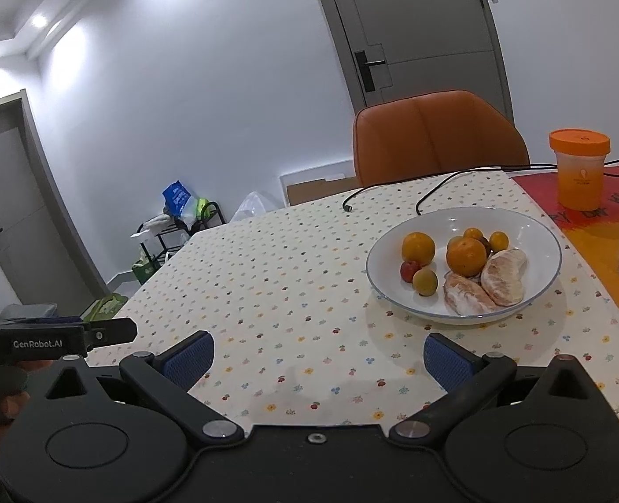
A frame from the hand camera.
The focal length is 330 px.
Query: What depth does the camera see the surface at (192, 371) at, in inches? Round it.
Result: 4 inches, roughly.
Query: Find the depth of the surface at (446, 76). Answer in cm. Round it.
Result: It's roughly 147 centimetres from the lens.
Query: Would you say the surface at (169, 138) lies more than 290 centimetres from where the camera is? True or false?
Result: False
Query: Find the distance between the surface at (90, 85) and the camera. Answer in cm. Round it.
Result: Around 183 centimetres.
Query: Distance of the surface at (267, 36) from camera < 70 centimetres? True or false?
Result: False
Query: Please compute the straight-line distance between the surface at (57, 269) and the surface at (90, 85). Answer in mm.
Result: Approximately 1526 millimetres.
